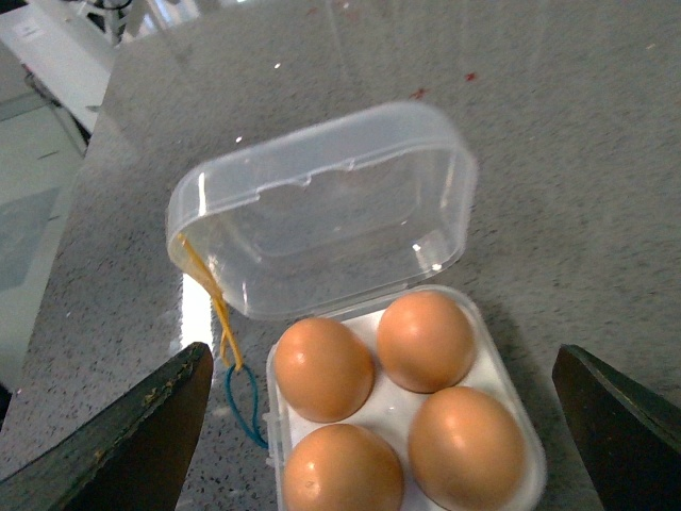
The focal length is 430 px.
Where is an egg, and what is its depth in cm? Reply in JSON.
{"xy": [342, 467], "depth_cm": 13.8}
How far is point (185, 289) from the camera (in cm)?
28.5
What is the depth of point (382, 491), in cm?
14.0
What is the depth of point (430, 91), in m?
0.35
